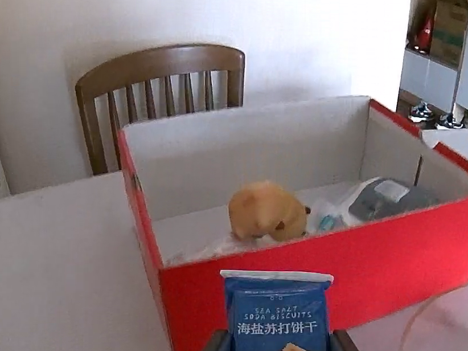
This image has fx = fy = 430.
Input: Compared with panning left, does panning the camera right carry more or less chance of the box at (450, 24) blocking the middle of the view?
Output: more
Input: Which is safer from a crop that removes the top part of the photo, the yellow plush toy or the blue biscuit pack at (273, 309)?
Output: the blue biscuit pack
